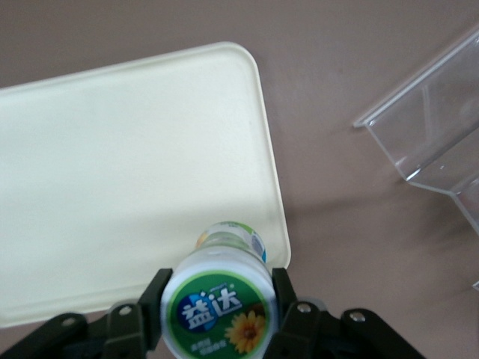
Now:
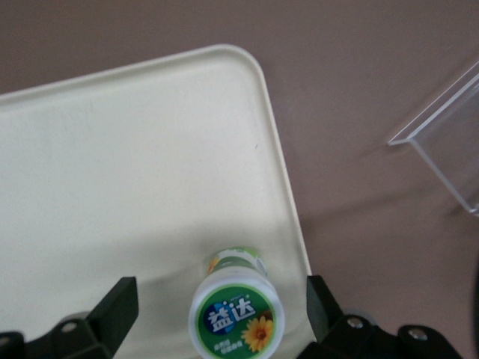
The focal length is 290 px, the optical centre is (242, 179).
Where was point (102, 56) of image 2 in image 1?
[133, 46]
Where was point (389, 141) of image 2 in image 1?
[353, 124]
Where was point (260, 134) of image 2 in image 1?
[253, 114]
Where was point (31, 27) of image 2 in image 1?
[79, 21]
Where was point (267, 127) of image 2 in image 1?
[259, 108]
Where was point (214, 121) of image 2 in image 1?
[218, 102]
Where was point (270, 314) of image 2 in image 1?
moved
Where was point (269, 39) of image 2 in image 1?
[264, 37]
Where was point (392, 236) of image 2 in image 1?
[349, 197]
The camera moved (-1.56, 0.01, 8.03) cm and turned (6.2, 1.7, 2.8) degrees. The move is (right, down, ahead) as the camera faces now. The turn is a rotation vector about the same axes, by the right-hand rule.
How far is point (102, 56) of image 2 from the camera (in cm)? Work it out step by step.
Same point in image 1: (133, 46)
Lens distortion: small
With the camera's turn undone = (133, 46) rotated by (-6.2, -1.7, -2.8) degrees = (122, 86)
Disparity in y = 86 − 56 = 30 px
Pixels from centre = 86 − 179 = -93 px
Depth = (focal length × move down − pixels from centre × move ahead) ÷ disparity = (290 × 0.01 − (-93) × 8.03) ÷ 30 = (2.9 − (-746.79)) ÷ 30 = 749.69 ÷ 30 = 25.0 cm
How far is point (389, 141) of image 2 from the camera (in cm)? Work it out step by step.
Same point in image 1: (353, 124)
Lens distortion: small
With the camera's turn undone = (353, 124) rotated by (-6.2, -1.7, -2.8) degrees = (340, 151)
Disparity in x = 340 − 389 = -49 px
Pixels from centre = 340 − 242 = 98 px
Depth = (focal length × move right − pixels from centre × move ahead) ÷ disparity = (290 × (-1.56) − 98 × 8.03) ÷ (-49) = (-452.4 − 786.94) ÷ (-49) = -1239.34 ÷ (-49) = 25.3 cm
